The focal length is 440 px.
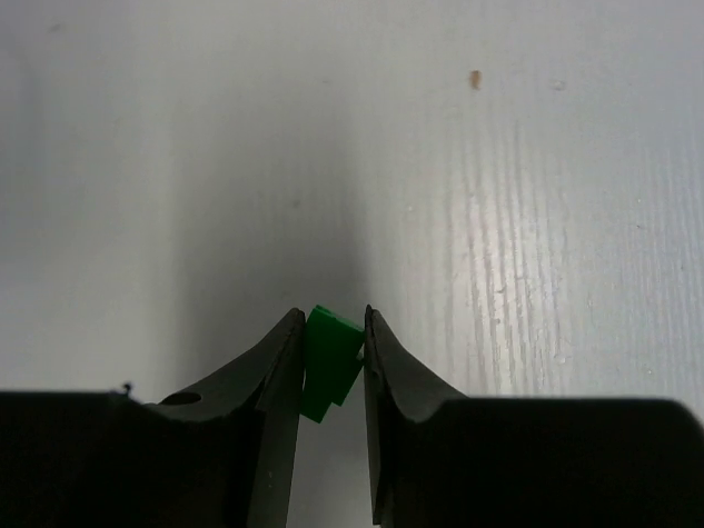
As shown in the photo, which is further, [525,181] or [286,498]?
[525,181]

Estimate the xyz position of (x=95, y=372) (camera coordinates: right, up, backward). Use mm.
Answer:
(-104, -44, -175)

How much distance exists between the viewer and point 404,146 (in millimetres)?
162

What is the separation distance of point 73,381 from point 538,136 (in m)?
0.21

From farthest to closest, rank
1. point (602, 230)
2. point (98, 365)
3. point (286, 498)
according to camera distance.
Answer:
1. point (98, 365)
2. point (602, 230)
3. point (286, 498)

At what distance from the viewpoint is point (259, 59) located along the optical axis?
168mm

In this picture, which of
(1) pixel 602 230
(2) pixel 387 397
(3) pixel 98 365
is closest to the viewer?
(2) pixel 387 397

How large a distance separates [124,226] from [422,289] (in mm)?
120

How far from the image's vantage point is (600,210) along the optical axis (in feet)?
0.51

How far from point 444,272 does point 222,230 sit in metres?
0.09

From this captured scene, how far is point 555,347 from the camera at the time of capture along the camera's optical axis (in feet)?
0.51

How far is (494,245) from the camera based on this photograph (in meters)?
0.16

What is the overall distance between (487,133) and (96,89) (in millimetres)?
155

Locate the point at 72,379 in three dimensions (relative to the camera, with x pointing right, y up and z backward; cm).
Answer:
(-11.4, -4.7, -17.6)

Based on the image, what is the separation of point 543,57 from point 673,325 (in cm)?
10.7

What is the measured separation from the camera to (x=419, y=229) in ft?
0.53

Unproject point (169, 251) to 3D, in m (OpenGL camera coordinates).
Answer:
(-0.072, 0.005, -0.172)

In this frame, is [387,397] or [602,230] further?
[602,230]

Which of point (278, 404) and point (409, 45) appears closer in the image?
point (278, 404)

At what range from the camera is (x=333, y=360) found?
135 mm

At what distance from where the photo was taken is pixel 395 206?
163 millimetres

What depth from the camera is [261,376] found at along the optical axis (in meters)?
0.09

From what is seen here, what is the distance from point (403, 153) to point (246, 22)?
80mm
